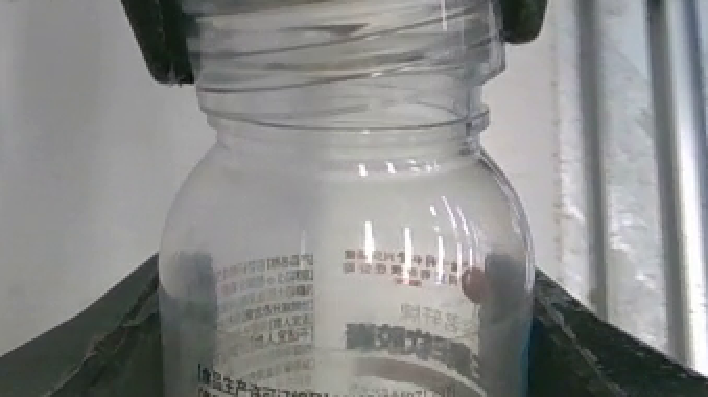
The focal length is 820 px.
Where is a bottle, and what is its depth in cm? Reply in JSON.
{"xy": [349, 251], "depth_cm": 9.2}
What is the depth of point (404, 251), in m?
0.092
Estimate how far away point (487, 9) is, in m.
0.094
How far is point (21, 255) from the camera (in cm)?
23.9
